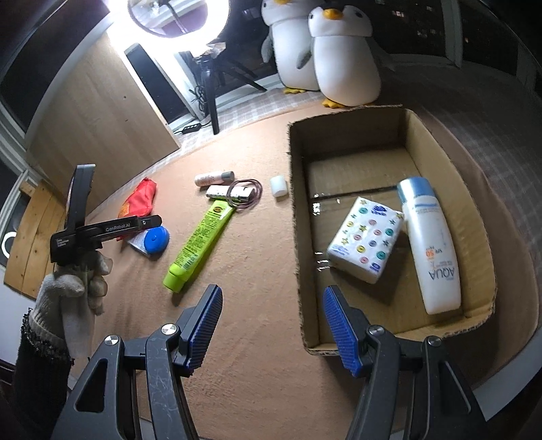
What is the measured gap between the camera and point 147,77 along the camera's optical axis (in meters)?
0.379

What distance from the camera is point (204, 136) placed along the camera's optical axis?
17.45 inches

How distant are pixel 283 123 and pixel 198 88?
0.262 m

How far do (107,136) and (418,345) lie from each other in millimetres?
680

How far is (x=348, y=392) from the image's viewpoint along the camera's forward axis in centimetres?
14.7

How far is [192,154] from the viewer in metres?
0.415

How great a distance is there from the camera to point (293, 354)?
184mm

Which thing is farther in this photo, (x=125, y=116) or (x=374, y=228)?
(x=125, y=116)

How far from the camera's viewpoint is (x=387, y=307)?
0.548 feet

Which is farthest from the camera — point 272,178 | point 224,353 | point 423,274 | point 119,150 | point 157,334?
point 119,150

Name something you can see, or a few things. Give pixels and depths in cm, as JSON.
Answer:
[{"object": "case", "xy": [156, 239], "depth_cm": 30.8}, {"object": "cardboard box", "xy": [298, 219], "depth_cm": 18.8}, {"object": "tissue pack", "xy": [368, 244], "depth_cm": 17.1}, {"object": "sunscreen bottle", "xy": [430, 247], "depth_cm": 14.9}]

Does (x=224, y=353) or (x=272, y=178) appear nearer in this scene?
(x=224, y=353)

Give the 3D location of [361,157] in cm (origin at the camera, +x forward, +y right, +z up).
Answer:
(25.2, 12.2, 10.5)

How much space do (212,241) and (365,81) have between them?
35.6 cm

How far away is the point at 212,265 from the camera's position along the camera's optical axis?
26.5 centimetres

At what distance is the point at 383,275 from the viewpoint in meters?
0.181

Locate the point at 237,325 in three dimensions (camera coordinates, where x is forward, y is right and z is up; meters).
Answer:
(0.217, -0.039, -0.102)

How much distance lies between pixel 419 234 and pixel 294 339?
159 millimetres
